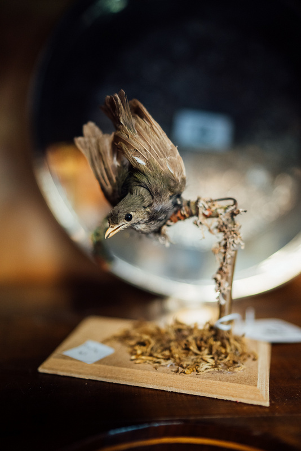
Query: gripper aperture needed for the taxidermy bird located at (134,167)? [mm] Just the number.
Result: 55
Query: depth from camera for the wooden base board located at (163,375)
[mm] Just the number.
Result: 285
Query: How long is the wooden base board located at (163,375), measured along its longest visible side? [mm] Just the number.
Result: 148
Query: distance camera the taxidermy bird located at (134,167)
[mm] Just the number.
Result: 275
